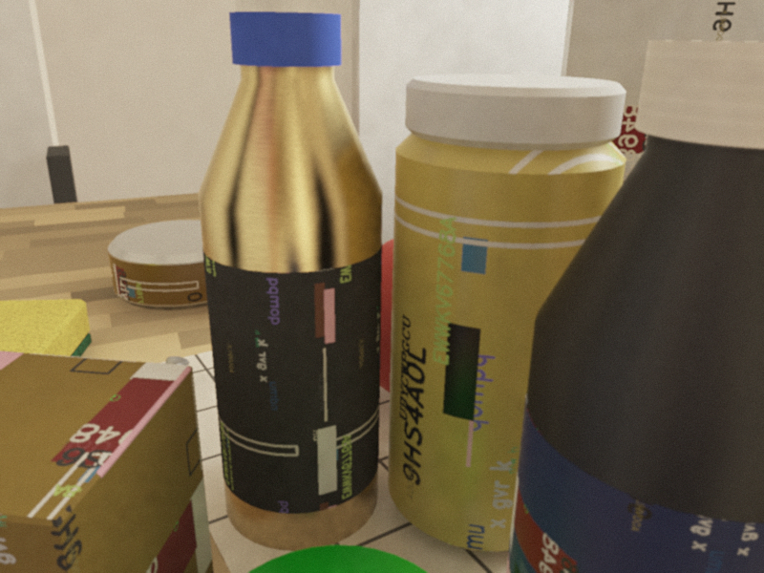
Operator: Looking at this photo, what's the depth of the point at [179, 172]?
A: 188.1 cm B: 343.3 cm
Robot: B
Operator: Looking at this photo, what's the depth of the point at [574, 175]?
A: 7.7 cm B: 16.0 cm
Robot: B
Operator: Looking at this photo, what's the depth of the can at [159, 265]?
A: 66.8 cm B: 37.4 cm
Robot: B
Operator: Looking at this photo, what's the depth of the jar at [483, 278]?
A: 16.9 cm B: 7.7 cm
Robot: A
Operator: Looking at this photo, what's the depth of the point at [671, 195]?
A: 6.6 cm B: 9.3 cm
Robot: B
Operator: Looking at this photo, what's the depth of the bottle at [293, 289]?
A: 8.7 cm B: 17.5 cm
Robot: B
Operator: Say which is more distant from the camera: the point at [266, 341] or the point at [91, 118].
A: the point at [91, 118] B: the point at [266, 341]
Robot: A
